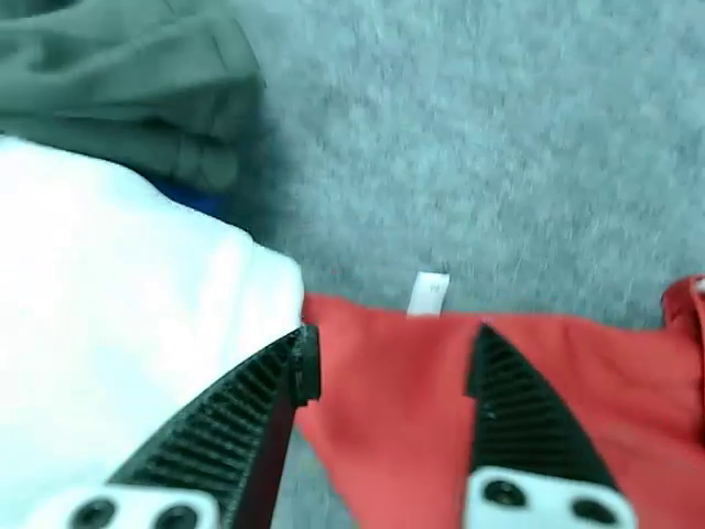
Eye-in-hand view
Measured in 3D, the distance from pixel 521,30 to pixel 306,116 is 9.1 cm.
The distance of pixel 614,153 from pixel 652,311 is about 6.3 cm.
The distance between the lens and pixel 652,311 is 19.4 cm.
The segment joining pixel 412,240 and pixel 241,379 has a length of 10.5 cm.
